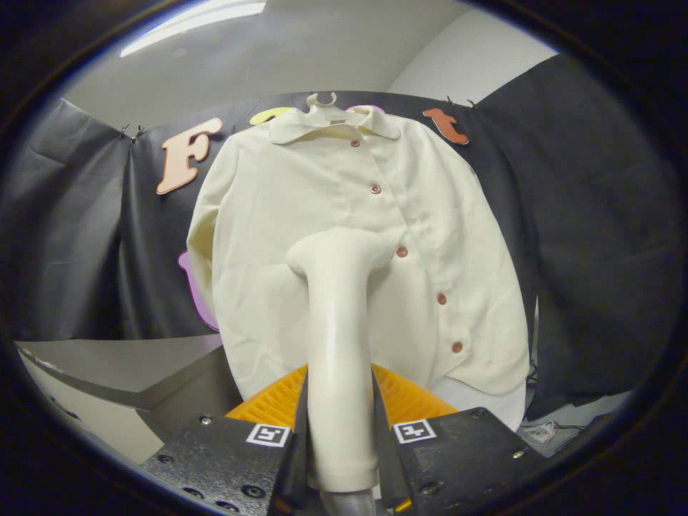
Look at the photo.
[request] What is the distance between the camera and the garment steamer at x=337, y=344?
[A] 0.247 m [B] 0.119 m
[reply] [B] 0.119 m
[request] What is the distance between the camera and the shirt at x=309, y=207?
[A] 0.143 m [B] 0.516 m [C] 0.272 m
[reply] [C] 0.272 m
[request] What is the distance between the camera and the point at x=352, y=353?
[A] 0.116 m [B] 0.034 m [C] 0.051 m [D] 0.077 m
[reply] [A] 0.116 m
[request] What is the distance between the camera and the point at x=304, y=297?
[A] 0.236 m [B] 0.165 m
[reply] [A] 0.236 m
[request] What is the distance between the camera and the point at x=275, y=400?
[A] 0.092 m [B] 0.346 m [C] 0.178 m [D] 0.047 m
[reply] [A] 0.092 m
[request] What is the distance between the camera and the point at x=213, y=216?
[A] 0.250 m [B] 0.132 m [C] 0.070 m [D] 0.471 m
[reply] [A] 0.250 m
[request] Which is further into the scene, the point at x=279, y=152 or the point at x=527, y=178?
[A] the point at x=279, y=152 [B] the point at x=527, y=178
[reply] [B] the point at x=527, y=178
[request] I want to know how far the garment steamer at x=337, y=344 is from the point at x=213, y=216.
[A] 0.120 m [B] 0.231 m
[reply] [B] 0.231 m
